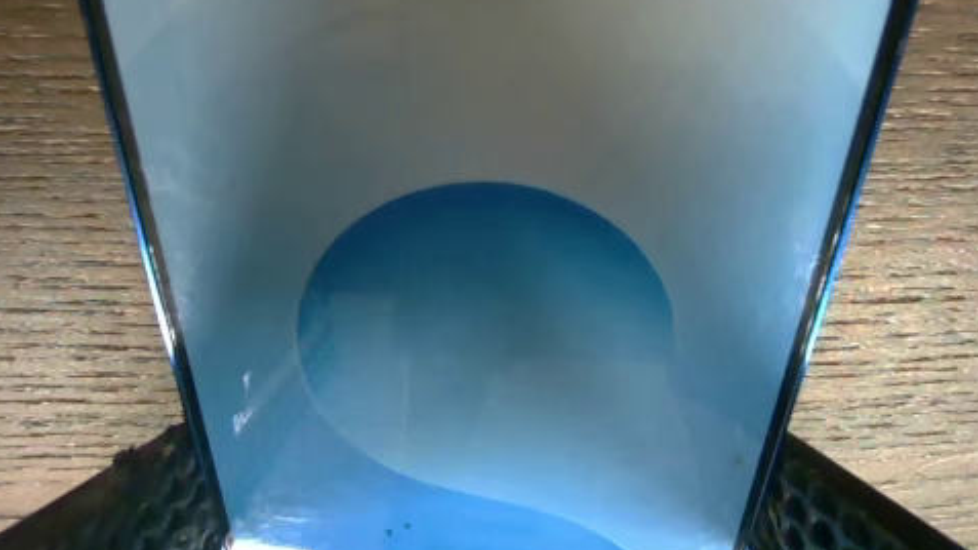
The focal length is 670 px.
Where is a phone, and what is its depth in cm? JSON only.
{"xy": [495, 95], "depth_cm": 6.3}
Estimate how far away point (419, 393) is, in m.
0.08
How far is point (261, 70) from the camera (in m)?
0.06
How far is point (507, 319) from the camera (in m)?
0.07
